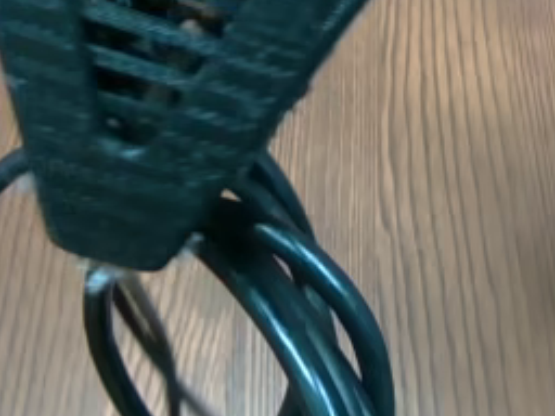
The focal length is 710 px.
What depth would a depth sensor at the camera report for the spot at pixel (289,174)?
0.492 metres

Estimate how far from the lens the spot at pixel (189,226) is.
0.087 metres

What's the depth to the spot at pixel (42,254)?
0.508 metres

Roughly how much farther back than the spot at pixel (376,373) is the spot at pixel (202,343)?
0.340 metres

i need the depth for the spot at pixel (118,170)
0.084 metres

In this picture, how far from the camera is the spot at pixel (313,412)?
0.094 metres

